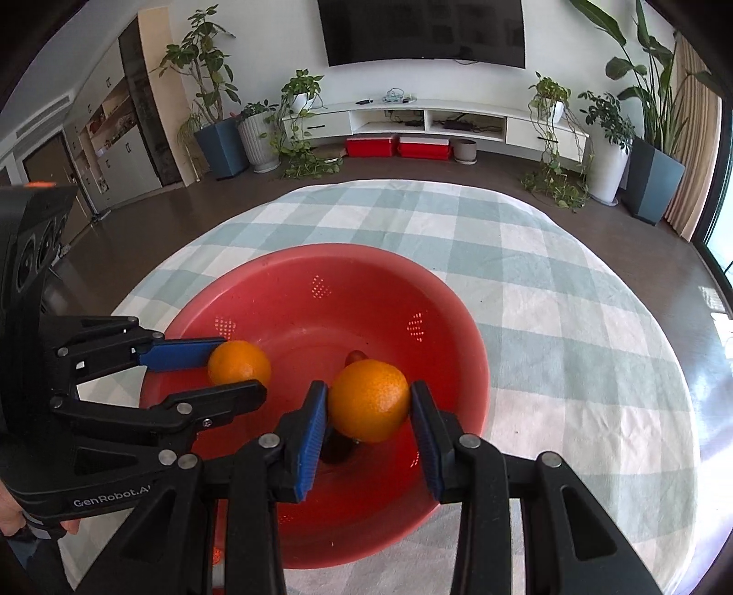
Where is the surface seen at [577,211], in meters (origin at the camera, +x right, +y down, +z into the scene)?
(1.187, -0.601, 1.175)

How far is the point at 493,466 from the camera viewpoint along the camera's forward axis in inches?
2.58

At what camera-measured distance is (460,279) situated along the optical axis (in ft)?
0.786

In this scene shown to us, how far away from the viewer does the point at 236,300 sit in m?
0.189

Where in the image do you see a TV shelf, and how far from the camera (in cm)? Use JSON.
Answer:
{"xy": [435, 119], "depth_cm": 153.1}

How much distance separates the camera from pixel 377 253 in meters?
0.186

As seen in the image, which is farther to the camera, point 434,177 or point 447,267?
point 434,177

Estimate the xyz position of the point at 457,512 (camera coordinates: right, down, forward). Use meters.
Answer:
(0.050, 0.107, 0.122)

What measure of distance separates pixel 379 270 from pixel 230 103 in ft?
8.582

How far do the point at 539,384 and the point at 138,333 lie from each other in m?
0.257

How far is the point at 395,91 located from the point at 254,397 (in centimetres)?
214.7

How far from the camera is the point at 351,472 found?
0.141 m

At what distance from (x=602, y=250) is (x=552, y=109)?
0.842m

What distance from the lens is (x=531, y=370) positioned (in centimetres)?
17.3

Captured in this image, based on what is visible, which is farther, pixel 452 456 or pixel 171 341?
pixel 171 341

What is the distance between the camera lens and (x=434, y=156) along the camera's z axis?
164.7 centimetres

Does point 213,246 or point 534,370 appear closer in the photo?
point 534,370

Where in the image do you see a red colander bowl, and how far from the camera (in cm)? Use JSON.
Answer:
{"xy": [449, 311], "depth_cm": 14.8}

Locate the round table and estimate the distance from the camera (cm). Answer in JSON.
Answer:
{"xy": [572, 298], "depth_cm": 21.0}

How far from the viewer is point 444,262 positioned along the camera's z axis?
0.840 feet
